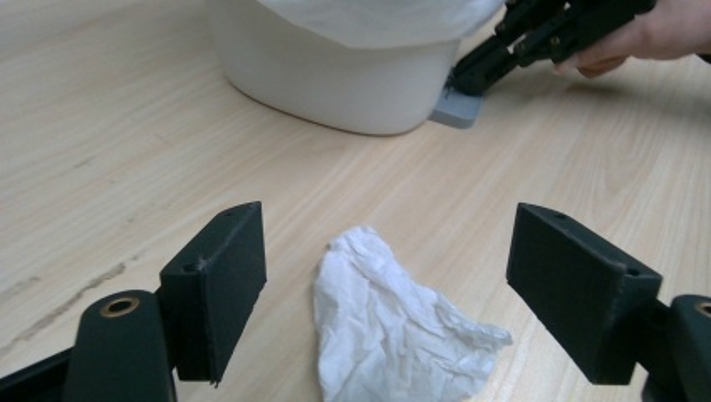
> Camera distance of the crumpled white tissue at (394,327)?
17.7 cm
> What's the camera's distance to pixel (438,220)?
22.5 cm
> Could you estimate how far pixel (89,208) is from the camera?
20.4 cm
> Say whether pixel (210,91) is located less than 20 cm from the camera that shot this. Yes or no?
no
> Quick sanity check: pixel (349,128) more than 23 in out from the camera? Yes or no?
no
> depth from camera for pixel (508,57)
26.7 cm
